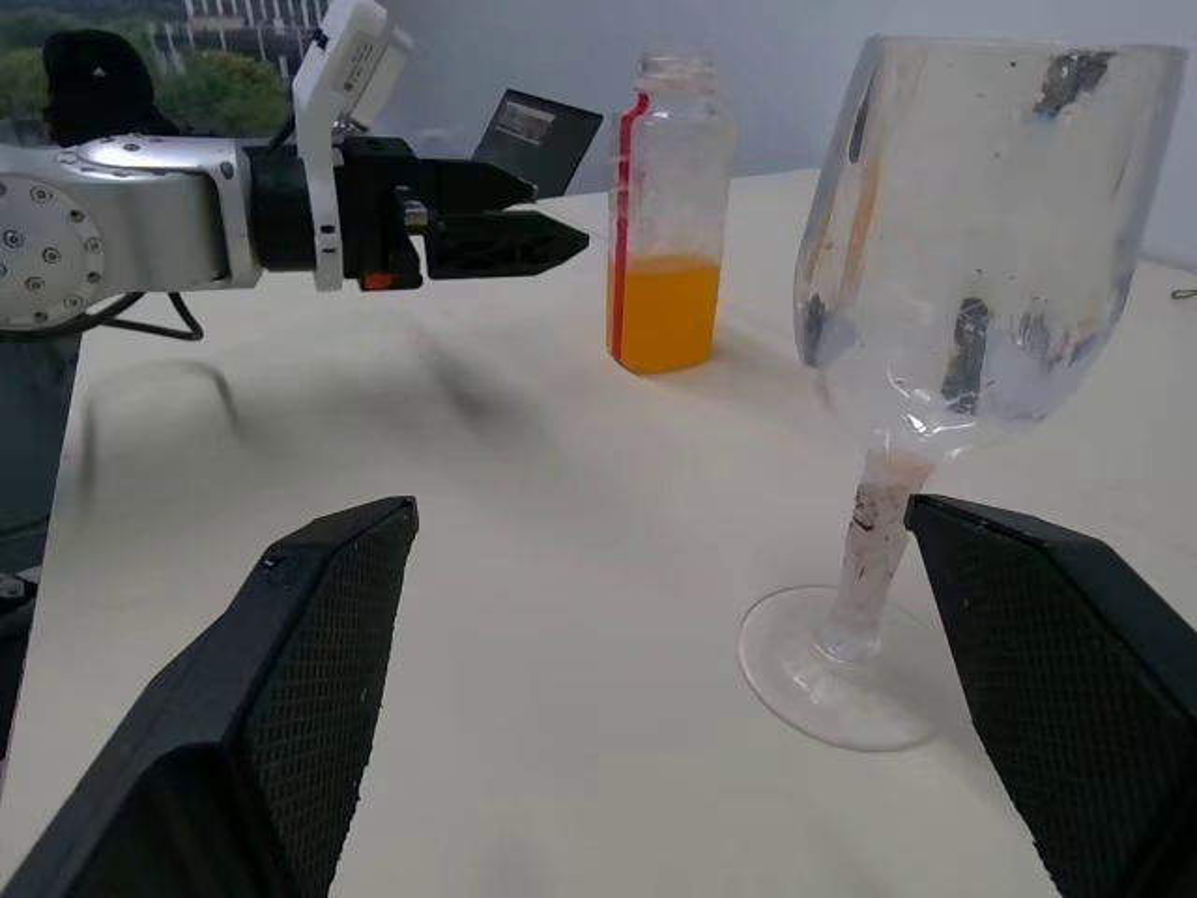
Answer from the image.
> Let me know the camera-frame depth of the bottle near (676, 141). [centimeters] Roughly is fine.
Maybe 36 cm.
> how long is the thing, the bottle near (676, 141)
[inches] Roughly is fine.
Estimated 6 in.
